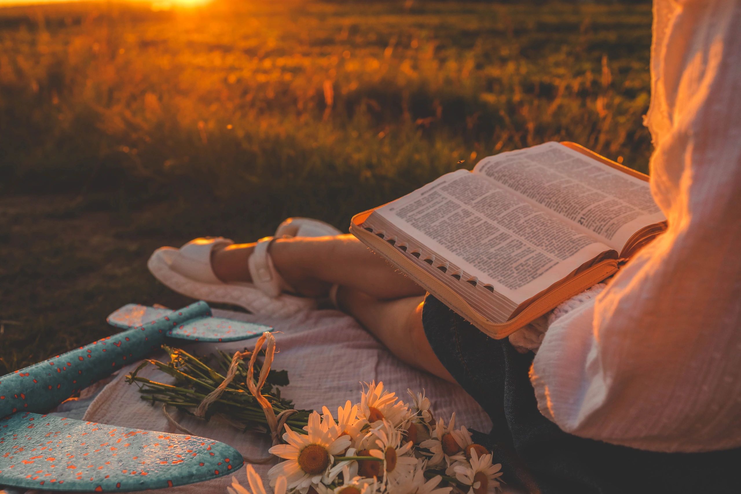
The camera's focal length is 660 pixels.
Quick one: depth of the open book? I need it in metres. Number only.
0.57
